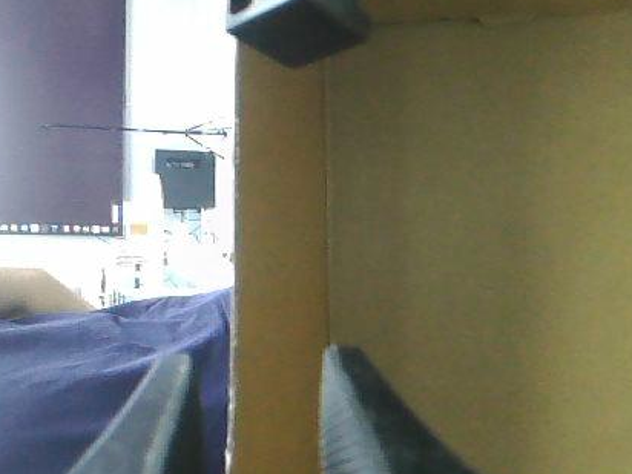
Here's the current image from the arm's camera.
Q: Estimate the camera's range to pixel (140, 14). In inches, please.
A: Approximately 179.9 inches
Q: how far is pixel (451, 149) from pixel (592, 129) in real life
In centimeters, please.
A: Approximately 3.9 centimeters
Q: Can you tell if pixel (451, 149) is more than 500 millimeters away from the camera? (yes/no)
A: No
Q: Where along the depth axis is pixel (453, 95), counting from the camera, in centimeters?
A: Approximately 21.7 centimeters
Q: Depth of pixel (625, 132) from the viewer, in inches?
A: Approximately 8.6 inches
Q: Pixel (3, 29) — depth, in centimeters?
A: Approximately 439.9 centimeters
